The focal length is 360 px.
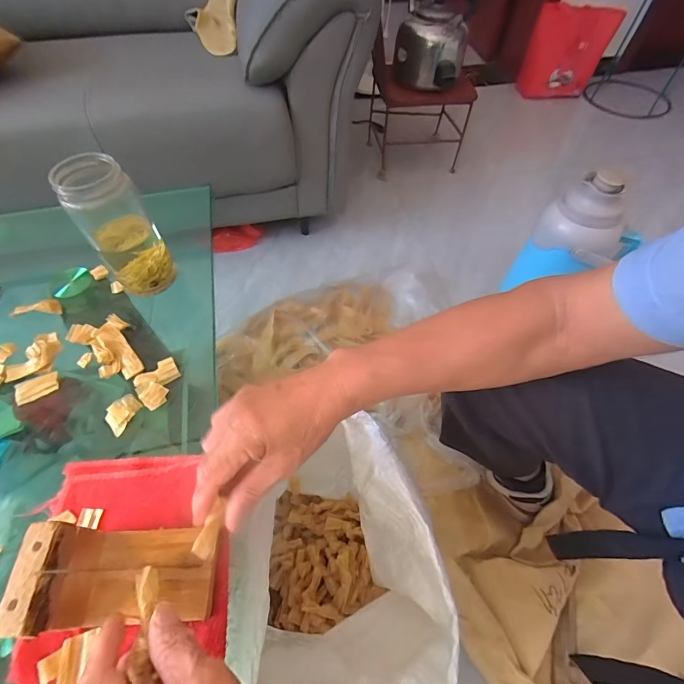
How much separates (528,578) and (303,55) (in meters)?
0.960

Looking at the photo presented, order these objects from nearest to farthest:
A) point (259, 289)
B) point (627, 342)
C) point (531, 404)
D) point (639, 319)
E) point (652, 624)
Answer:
point (639, 319) < point (627, 342) < point (531, 404) < point (652, 624) < point (259, 289)

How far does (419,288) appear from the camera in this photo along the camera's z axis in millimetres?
993

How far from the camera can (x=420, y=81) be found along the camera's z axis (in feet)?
3.870

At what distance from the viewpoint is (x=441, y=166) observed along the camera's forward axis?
137.7 centimetres

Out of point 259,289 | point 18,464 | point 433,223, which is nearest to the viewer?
point 18,464

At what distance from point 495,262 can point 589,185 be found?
970 mm

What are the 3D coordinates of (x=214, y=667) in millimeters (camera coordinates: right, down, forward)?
(-69, 176, 199)

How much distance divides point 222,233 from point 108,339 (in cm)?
71.7

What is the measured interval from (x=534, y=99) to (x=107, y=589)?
2.372 m

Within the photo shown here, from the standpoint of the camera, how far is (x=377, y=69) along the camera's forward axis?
1026 millimetres

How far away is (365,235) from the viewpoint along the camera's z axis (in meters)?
1.361

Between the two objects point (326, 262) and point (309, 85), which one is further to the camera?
point (326, 262)

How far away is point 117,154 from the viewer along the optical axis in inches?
29.88

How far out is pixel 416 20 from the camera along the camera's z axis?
3.346ft

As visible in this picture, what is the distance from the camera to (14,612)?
212 millimetres

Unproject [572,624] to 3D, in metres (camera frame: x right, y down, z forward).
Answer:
(0.373, 0.457, 0.611)

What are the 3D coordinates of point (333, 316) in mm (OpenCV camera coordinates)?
(-21, -64, 878)

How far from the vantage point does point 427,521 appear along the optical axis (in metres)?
0.403

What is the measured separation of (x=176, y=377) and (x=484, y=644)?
1.947 feet

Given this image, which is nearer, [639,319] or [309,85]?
[639,319]

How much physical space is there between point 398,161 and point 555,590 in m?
1.256

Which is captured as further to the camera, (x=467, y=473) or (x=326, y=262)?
(x=326, y=262)
